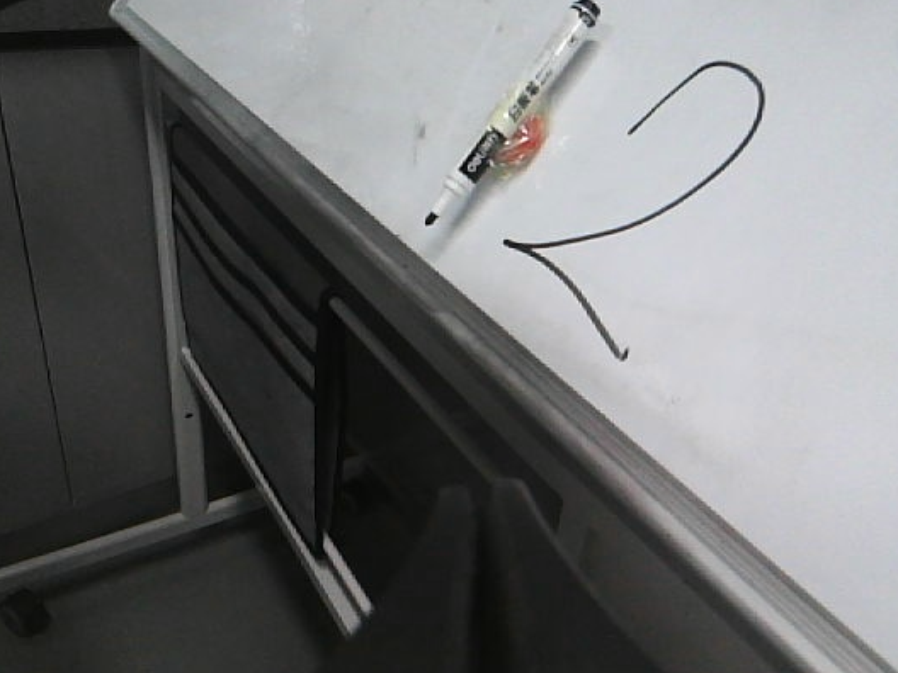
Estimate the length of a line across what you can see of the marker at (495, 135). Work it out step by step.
Real span ≈ 13.6 cm
Edges: (429, 225), (593, 2)
Apparent span = √((593 - 429)² + (225 - 2)²) = 277 px
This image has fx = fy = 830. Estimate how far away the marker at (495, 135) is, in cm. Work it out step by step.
Distance = focal length × real span / apparent span = 830 × 13.6 / 277 = 40.8 cm
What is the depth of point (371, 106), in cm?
52.5
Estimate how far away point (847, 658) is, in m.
0.253
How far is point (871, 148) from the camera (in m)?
0.320
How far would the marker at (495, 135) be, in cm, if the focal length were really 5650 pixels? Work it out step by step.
Distance = focal length × real span / apparent span = 5650 × 13.6 / 277 = 277.4 cm
